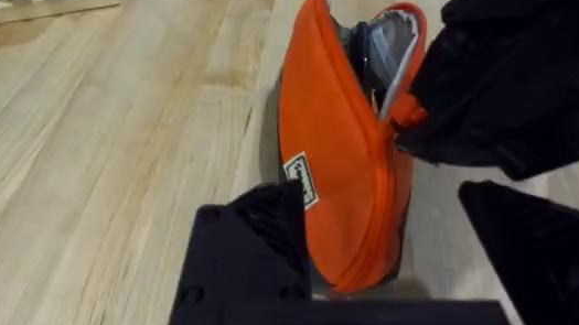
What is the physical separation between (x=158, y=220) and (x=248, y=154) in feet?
0.272

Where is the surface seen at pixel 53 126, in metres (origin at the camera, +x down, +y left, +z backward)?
(-0.027, 0.173, -0.296)

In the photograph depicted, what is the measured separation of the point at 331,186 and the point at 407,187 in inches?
1.74

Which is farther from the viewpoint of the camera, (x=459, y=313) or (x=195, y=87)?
(x=195, y=87)

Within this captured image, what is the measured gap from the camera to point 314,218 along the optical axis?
0.786ft

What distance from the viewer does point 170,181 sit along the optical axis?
11.27 inches

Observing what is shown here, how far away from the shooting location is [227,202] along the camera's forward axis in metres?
0.284

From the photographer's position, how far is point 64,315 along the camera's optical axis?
228 mm

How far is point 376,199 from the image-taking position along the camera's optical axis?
20.8 cm

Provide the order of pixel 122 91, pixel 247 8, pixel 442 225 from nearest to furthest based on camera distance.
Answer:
pixel 442 225
pixel 122 91
pixel 247 8

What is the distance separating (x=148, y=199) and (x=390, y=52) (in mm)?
220

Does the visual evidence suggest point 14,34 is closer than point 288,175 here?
No

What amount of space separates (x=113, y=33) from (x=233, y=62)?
11.0 centimetres

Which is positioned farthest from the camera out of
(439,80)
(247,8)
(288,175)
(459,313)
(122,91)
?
(247,8)

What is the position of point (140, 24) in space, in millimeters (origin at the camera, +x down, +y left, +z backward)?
(-128, 138, -372)

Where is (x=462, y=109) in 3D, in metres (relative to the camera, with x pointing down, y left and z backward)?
(-0.021, -0.070, -0.162)

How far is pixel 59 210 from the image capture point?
0.261 meters

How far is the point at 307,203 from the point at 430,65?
0.106 meters

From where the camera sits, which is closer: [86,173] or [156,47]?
[86,173]

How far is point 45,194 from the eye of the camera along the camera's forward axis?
0.266 metres

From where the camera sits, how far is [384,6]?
0.454 meters

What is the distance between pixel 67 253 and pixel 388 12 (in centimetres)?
29.4

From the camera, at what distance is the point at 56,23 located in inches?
13.97
